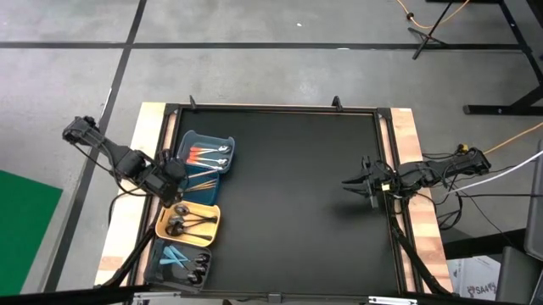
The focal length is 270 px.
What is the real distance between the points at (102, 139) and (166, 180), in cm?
20.1
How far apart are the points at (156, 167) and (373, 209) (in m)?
0.638
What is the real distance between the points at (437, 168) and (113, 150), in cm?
93.7
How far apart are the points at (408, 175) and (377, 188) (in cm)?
10.5
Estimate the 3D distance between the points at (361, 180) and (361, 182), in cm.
2.0
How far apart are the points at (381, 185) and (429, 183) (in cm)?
15.5
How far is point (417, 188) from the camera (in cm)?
90.0
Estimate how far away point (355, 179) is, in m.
0.873
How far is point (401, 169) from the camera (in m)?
0.765
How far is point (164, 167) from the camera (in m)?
0.823
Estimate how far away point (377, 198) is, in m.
0.806
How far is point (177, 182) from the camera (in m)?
0.873
